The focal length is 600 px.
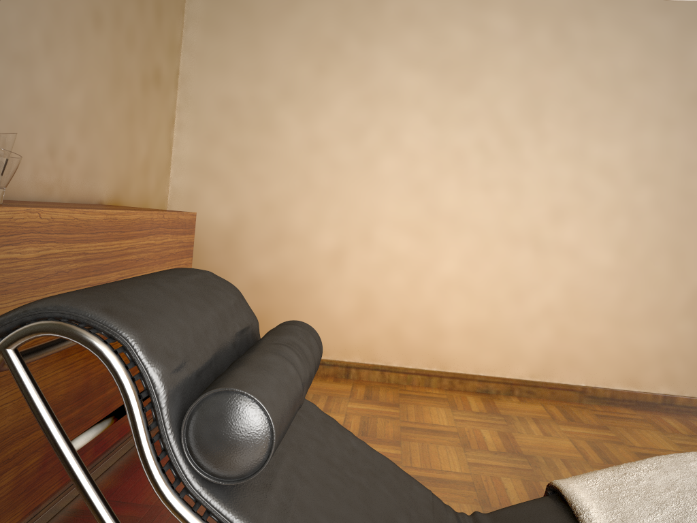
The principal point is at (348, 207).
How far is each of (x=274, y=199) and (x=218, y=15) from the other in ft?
3.77

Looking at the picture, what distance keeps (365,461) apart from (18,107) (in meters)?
1.71

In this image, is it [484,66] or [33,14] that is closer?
[33,14]

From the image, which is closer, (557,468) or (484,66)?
(557,468)

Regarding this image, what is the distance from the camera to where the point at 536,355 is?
11.2ft

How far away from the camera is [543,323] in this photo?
342 cm

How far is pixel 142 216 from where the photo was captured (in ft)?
7.10

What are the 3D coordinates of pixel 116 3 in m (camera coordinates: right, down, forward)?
(-1.06, -0.93, 2.75)

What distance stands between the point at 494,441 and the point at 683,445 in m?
0.94

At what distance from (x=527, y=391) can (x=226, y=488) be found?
2.91 metres

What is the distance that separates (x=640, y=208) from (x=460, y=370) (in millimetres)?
1371

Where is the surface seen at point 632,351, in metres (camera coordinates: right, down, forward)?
(1.60, 0.81, 3.38)

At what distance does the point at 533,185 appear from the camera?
344 cm

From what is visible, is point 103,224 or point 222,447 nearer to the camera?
point 222,447

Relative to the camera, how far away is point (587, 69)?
3426 millimetres

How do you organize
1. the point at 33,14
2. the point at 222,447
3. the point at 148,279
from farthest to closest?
the point at 33,14, the point at 148,279, the point at 222,447

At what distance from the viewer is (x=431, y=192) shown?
3474 millimetres

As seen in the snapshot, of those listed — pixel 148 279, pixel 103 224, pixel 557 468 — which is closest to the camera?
pixel 148 279

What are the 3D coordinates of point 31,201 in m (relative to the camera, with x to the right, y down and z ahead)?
(-1.10, -0.02, 2.09)

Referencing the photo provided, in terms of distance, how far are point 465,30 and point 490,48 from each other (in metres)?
0.18

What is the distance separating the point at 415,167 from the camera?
11.4ft

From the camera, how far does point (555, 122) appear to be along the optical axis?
3.43 metres

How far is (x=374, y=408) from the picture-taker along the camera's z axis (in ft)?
9.76
